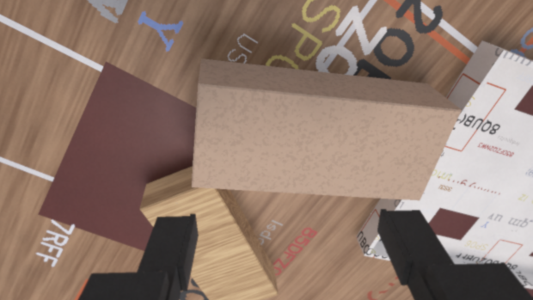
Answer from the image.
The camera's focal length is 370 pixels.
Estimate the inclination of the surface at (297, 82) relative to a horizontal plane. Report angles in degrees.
Approximately 90°
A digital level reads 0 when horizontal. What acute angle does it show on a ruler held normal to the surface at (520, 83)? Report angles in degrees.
Approximately 90°
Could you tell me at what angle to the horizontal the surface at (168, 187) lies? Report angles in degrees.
Approximately 90°
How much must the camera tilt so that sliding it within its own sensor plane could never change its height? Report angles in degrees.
Approximately 32°
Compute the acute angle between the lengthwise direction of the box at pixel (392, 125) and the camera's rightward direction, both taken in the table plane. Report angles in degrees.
Approximately 9°
